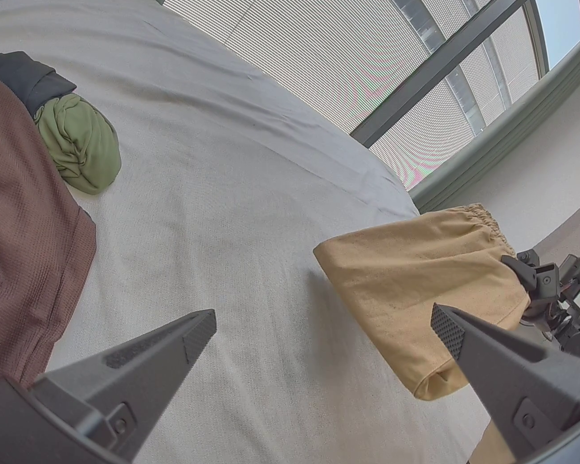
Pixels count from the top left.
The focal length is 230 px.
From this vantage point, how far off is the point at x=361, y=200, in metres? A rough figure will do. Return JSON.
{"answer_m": 0.72}

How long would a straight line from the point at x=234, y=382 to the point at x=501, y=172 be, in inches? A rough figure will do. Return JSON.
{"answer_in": 92}

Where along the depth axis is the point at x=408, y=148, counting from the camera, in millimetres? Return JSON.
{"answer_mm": 1445}

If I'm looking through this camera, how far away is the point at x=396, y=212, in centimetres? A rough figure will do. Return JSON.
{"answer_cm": 91}

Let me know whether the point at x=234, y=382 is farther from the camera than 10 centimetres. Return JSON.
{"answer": true}

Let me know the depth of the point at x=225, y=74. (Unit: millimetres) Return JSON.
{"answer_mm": 604}

